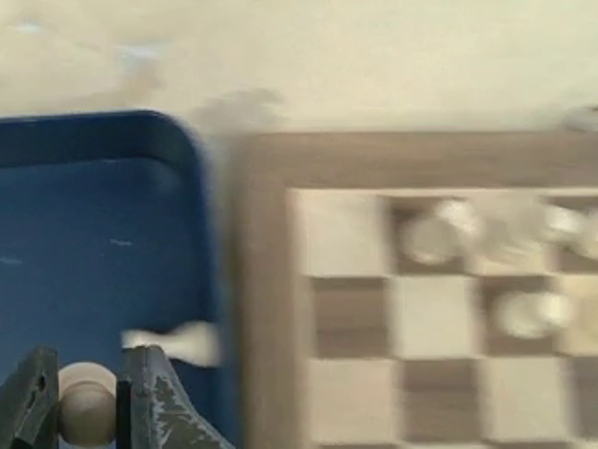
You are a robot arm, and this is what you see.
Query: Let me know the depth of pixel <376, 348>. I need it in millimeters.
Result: 294 millimeters
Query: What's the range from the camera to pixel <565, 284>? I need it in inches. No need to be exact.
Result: 12 inches
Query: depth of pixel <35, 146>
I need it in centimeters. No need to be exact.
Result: 28 centimeters
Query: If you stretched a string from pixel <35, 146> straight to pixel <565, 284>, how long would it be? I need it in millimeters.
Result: 202 millimeters
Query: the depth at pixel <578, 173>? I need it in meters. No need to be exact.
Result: 0.32 meters
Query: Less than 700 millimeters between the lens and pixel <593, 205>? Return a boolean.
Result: true
